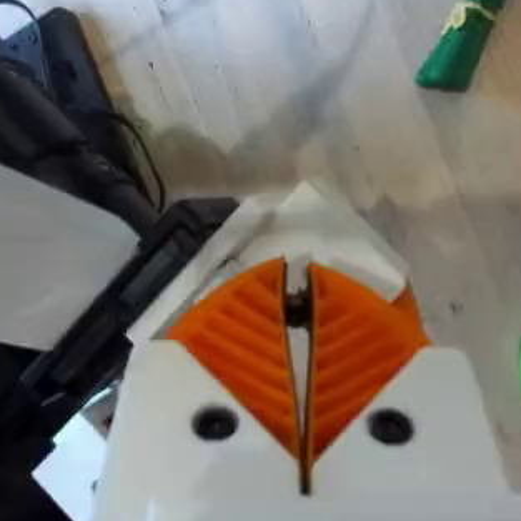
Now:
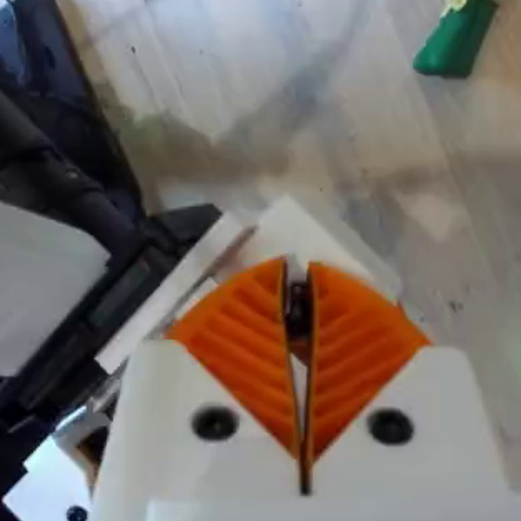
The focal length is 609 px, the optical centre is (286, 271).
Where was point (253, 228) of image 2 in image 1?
[276, 213]
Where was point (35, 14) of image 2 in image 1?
[59, 31]
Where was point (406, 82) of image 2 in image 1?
[408, 96]
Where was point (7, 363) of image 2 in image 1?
[45, 336]
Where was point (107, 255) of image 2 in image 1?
[137, 238]
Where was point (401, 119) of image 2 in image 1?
[404, 130]
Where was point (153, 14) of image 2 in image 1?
[171, 31]
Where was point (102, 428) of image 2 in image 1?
hidden
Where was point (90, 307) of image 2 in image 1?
[123, 286]
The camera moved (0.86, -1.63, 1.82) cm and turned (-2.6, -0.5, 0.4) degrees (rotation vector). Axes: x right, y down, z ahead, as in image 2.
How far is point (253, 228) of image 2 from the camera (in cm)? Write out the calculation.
In image 1: (276, 213)
Lens distortion: small
Corrected for the turn = (276, 213) rotated by (2.6, 0.5, -0.4) degrees = (281, 185)
Parallax in y = 185 - 228 = -43 px
Pixels from centre = 185 - 271 = -86 px
Depth = (focal length * move down - pixels from centre * move ahead) / parallax = (609 * (-1.63) - (-86) * 1.82) / (-43) = (-992.67 - (-156.52)) / (-43) = -836.15 / (-43) = 19.4 cm
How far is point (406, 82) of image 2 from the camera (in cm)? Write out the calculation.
In image 1: (408, 96)
Lens distortion: small
Corrected for the turn = (408, 96) rotated by (2.6, 0.5, -0.4) degrees = (414, 64)
Parallax in y = 64 - 82 = -18 px
Pixels from centre = 64 - 271 = -207 px
Depth = (focal length * move down - pixels from centre * move ahead) / parallax = (609 * (-1.63) - (-207) * 1.82) / (-18) = (-992.67 - (-376.74)) / (-18) = -615.93 / (-18) = 34.2 cm
